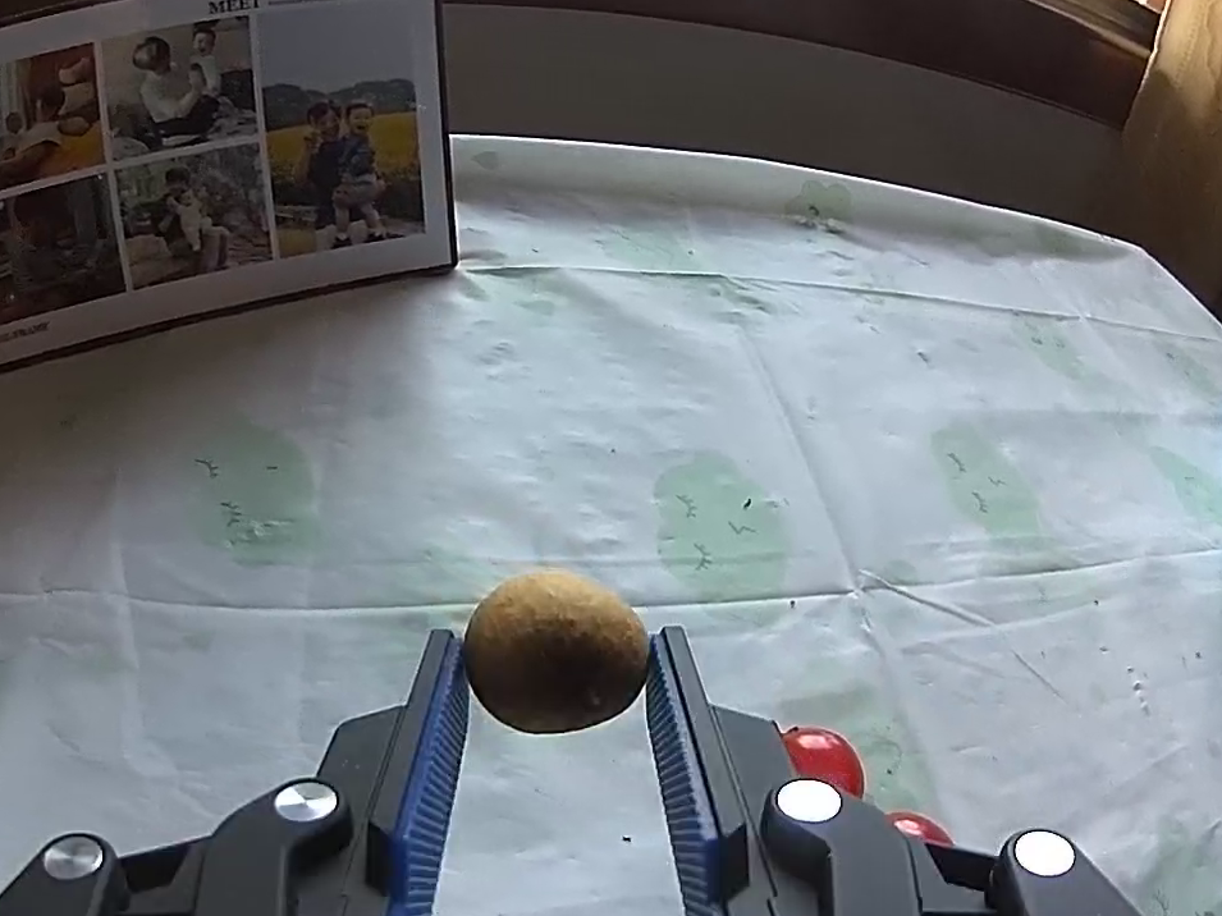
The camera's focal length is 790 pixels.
Wider than 59 mm? I mean the kiwi at (553, 649). no
I'm trying to tell which is farther from the camera, the kiwi at (553, 649) or the red tomato at (823, 754). Tell me briefly. It would be the red tomato.
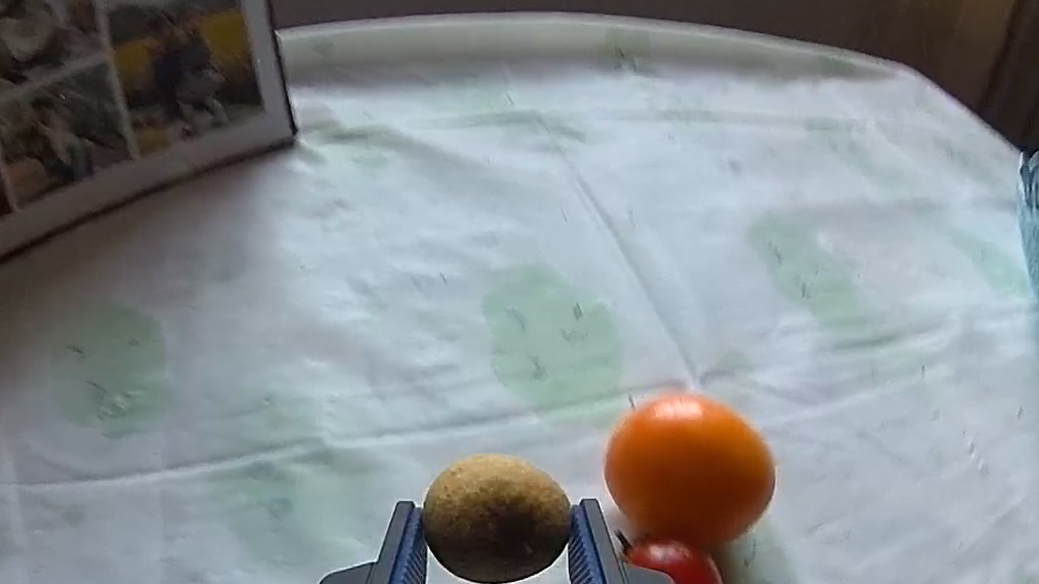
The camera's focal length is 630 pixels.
I'm trying to tell which is farther from the camera, the orange at (688, 470) or the kiwi. Tell me briefly. It would be the orange.
